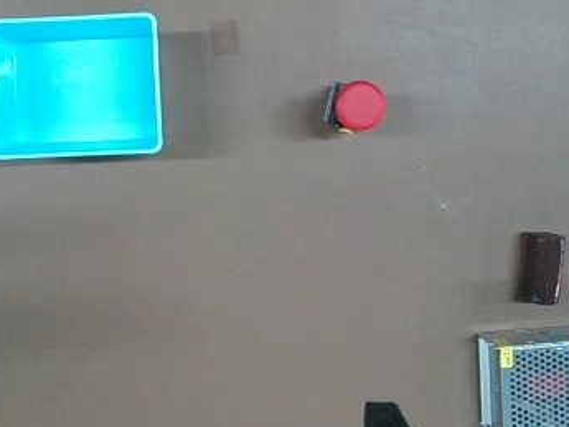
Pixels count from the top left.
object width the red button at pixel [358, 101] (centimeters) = 3.8
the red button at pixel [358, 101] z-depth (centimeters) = 49.1
